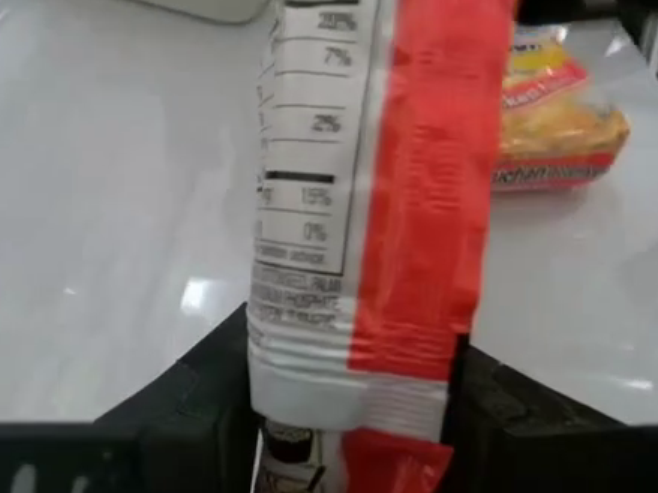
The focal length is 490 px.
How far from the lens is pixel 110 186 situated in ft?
0.769

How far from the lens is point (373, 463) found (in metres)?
0.065

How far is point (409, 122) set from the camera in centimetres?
6.1

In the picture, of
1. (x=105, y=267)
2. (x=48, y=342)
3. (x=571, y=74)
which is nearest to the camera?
(x=48, y=342)

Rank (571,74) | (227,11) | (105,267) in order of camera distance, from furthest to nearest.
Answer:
(227,11)
(571,74)
(105,267)

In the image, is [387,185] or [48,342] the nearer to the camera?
[387,185]

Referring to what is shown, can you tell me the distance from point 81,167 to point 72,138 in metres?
0.024

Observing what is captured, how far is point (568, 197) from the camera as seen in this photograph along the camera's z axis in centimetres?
29.7

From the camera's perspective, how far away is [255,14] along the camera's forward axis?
364mm

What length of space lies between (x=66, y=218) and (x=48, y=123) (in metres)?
0.074

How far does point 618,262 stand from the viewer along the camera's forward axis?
268 millimetres

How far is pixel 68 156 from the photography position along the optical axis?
0.794 ft

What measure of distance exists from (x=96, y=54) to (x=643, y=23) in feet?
1.475

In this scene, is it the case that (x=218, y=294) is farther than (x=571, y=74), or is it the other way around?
(x=571, y=74)

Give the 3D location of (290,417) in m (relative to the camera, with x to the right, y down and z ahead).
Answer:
(-0.005, 0.022, 0.063)

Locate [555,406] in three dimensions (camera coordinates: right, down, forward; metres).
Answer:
(0.029, 0.021, 0.065)

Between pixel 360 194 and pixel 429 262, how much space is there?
1.2 cm

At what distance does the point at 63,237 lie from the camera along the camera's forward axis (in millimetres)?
210

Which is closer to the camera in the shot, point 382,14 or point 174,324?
point 382,14

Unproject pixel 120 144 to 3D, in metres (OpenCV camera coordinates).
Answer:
(-0.114, -0.056, 0.255)

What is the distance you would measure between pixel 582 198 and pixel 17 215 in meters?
0.305

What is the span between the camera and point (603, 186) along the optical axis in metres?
0.309

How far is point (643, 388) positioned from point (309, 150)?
22.3 cm
